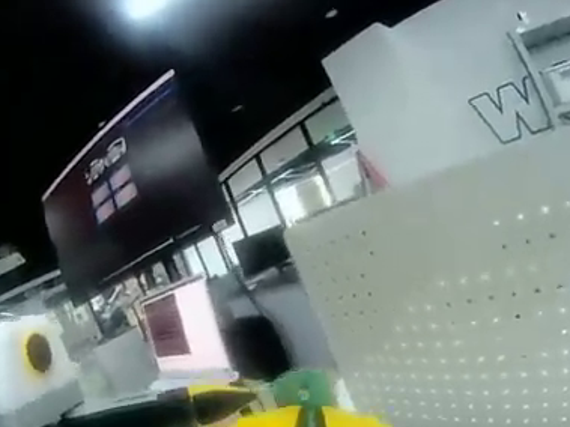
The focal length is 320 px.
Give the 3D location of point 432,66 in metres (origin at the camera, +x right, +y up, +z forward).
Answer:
(1.248, 1.336, 2.376)

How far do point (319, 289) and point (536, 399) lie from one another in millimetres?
336

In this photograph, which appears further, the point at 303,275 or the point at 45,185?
the point at 45,185

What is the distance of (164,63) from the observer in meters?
2.380

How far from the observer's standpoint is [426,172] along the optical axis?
2476 millimetres

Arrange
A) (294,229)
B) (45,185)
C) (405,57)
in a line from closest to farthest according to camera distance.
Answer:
(294,229)
(405,57)
(45,185)

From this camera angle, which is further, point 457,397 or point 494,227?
point 457,397

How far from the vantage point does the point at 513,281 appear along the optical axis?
0.812ft

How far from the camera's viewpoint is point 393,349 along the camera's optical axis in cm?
37.6

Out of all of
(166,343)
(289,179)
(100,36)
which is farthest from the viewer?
(289,179)

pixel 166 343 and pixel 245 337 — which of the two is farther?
pixel 245 337

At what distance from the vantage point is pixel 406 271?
1.109 feet

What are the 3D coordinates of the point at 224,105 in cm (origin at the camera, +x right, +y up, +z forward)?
(-69.3, 124.6, 347.7)

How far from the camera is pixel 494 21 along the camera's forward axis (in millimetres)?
1847

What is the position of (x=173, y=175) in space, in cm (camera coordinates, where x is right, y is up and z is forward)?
(-21.7, 7.9, 59.4)

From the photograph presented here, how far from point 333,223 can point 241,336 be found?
8.043 ft

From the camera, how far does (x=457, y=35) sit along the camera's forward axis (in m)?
2.121

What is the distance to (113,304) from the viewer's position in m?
4.134

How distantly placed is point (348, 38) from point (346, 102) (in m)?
0.682

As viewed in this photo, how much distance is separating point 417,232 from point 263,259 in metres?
2.743

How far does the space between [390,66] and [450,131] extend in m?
0.768

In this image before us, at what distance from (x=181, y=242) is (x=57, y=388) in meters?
0.482

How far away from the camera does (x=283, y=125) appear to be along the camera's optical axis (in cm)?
445.2
